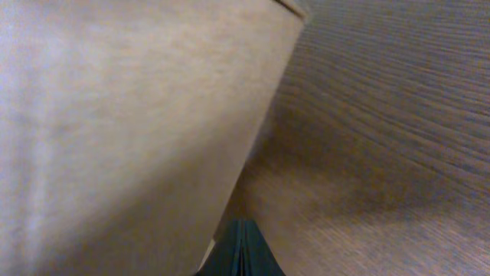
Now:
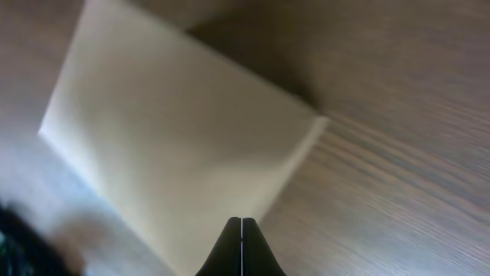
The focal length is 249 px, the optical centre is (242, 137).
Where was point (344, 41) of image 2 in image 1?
[315, 238]
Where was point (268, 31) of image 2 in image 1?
[240, 191]
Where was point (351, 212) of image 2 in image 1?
out of view
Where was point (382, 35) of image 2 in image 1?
[363, 252]
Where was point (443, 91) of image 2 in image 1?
out of view
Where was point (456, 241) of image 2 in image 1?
out of view
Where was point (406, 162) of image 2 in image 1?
out of view
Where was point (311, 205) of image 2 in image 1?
out of view
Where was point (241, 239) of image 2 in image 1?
on the gripper
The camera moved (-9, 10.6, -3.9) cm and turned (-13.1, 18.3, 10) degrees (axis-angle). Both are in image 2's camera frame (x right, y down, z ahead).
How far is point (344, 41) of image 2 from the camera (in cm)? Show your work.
Match in image 1: (315, 238)
Lens distortion: small
Corrected for the turn = (315, 238) rotated by (13.1, -18.3, -10) degrees = (242, 167)
Disparity in y = 167 - 41 = 126 px
Pixels from centre = 167 - 137 = 30 px
Depth = (focal length * move down - pixels from centre * move ahead) / disparity = (249 * 10.6 - 30 * (-3.9)) / 126 = (2639.4 - (-117)) / 126 = 2756.4 / 126 = 21.9 cm
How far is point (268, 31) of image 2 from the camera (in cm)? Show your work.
Match in image 1: (240, 191)
Lens distortion: small
Corrected for the turn = (240, 191) rotated by (13.1, -18.3, -10) degrees = (163, 141)
Disparity in y = 141 - 31 = 110 px
Pixels from centre = 141 - 137 = 4 px
Depth = (focal length * move down - pixels from centre * move ahead) / disparity = (249 * 10.6 - 4 * (-3.9)) / 110 = (2639.4 - (-15.6)) / 110 = 2655 / 110 = 24.1 cm
